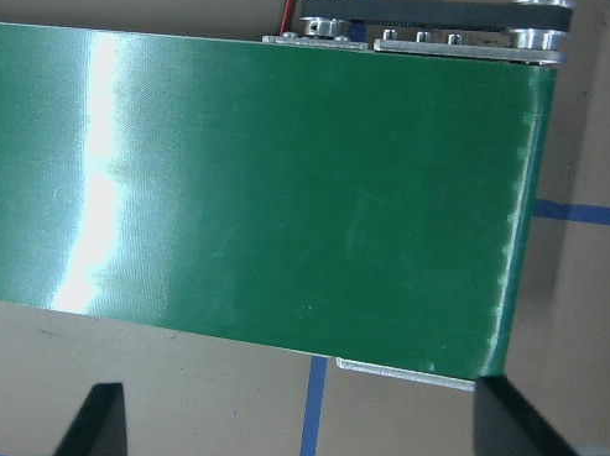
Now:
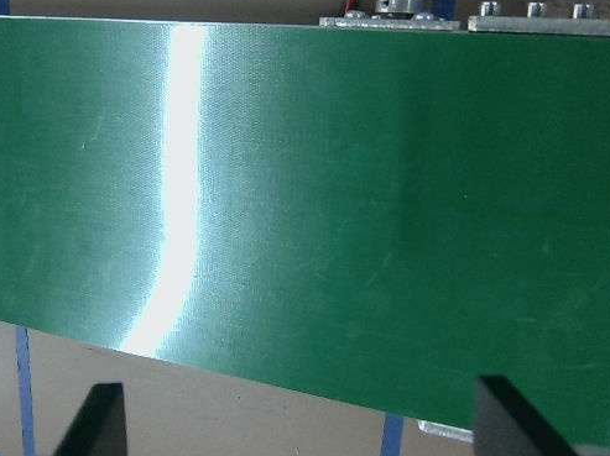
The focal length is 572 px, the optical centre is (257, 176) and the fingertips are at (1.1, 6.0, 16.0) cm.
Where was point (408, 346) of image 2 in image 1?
[326, 298]
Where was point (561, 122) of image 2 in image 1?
[440, 121]
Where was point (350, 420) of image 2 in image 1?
[279, 382]
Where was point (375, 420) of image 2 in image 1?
[300, 380]
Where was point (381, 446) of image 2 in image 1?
[306, 405]
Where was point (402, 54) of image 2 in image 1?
[325, 66]
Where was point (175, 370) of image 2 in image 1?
[124, 344]
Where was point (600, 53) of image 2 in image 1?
[467, 70]
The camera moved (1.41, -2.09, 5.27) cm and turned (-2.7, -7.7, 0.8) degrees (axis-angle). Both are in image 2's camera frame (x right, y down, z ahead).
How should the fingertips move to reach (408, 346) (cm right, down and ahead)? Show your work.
Match in image 1: (326, 298)
Lens distortion: small
Corrected for the turn = (326, 298) rotated by (2.7, 7.7, -0.8) degrees = (406, 271)
Disparity in y = 271 - 346 = -75 px
Pixels from centre = 271 - 176 = 95 px
Depth = (focal length * move down - pixels from centre * move ahead) / disparity = (572 * (-2.09) - 95 * 5.27) / (-75) = (-1195.48 - 500.65) / (-75) = -1696.13 / (-75) = 22.6 cm
Right of the camera = (x - centre x) * depth / focal length = (408 - 257) * 22.6 / 572 = 6.0 cm
Down from the camera = (y - centre y) * depth / focal length = (346 - 176) * 22.6 / 572 = 6.7 cm
Offset = (right, down, depth) - fingertips = (6.0, 6.7, 22.6) - (1.1, 6.0, 16.0) = (4.9, 0.7, 6.6) cm
Would the fingertips close on that exact spot? no
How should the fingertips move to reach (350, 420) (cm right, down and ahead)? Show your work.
Match in image 1: (279, 382)
Lens distortion: small
Corrected for the turn = (279, 382) rotated by (2.7, 7.7, -0.8) degrees = (359, 354)
Disparity in y = 354 - 420 = -66 px
Pixels from centre = 354 - 176 = 178 px
Depth = (focal length * move down - pixels from centre * move ahead) / disparity = (572 * (-2.09) - 178 * 5.27) / (-66) = (-1195.48 - 938.06) / (-66) = -2133.54 / (-66) = 32.3 cm
Right of the camera = (x - centre x) * depth / focal length = (350 - 257) * 32.3 / 572 = 5.3 cm
Down from the camera = (y - centre y) * depth / focal length = (420 - 176) * 32.3 / 572 = 13.8 cm
Offset = (right, down, depth) - fingertips = (5.3, 13.8, 32.3) - (1.1, 6.0, 16.0) = (4.2, 7.8, 16.3) cm
Would the fingertips close on that exact spot? no
